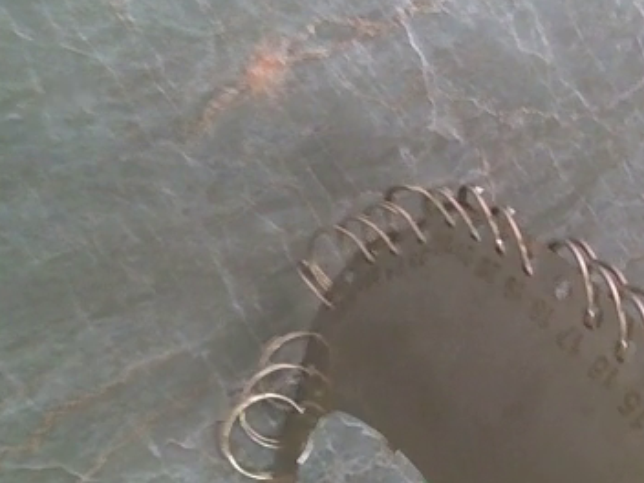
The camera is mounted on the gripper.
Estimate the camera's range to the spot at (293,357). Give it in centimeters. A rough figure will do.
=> Around 20 centimeters.
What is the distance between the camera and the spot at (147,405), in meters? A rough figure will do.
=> Estimated at 0.18 meters.
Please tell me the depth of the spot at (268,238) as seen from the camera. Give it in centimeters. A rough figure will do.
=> Looks like 21 centimeters.
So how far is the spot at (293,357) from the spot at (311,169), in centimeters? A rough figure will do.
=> Estimated: 6 centimeters.
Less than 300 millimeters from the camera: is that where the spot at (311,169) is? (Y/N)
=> Y
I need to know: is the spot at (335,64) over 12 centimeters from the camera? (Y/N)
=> Y
